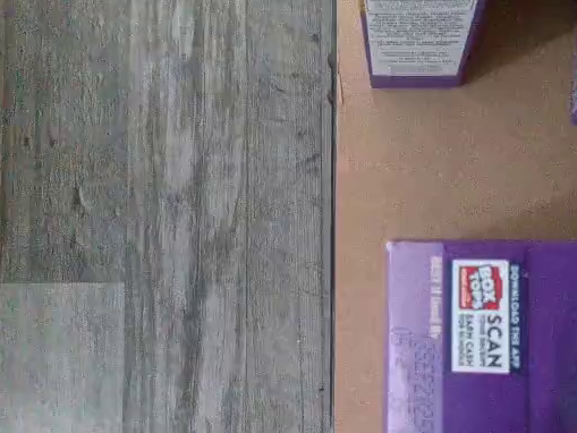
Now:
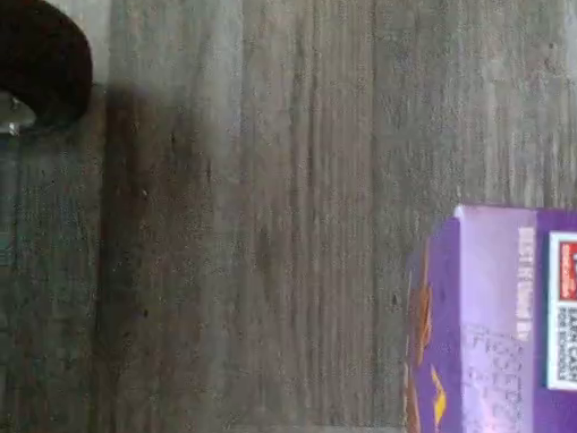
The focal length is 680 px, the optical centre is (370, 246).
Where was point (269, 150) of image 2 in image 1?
out of view
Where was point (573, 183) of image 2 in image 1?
[226, 10]
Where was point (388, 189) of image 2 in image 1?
[22, 16]
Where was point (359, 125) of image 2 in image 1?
out of view
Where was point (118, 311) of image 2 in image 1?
out of view
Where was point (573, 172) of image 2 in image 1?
out of view
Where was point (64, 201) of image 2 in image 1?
out of view
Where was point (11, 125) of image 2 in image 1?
out of view
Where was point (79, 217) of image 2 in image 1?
out of view
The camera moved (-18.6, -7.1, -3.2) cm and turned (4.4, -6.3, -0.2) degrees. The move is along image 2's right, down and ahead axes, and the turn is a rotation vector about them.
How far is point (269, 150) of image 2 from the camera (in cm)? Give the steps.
In image 1: out of view, so can't triangulate
Depth by eye: about 52.2 cm
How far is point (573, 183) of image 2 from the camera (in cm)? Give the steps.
In image 1: (226, 10)
Lens distortion: small
With the camera's turn undone = (226, 10) rotated by (-4.4, 6.3, 0.2) degrees = (306, 70)
Parallax in x = 306 - 573 = -267 px
Pixels from centre = 306 - 370 = -64 px
Depth = (focal length * move right - pixels from centre * move ahead) / parallax = (680 * (-18.6) - (-64) * (-3.2)) / (-267) = (-12648 - 204.8) / (-267) = -12852.8 / (-267) = 48.1 cm
